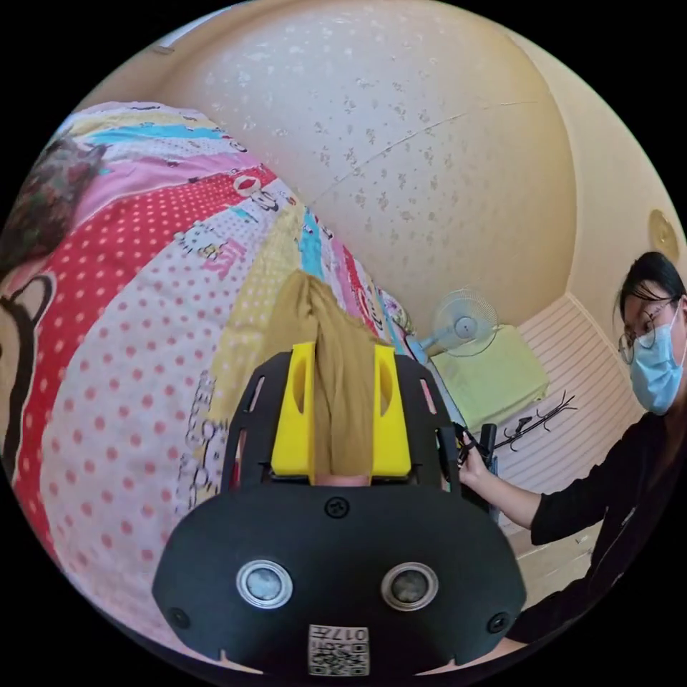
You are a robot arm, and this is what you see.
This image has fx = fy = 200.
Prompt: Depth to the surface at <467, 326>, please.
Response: 89.5 cm

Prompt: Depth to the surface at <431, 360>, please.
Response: 176.7 cm

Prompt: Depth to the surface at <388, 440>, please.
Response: 7.0 cm

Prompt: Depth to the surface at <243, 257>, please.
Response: 23.1 cm

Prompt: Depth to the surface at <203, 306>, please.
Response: 15.0 cm

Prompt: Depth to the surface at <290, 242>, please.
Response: 40.1 cm

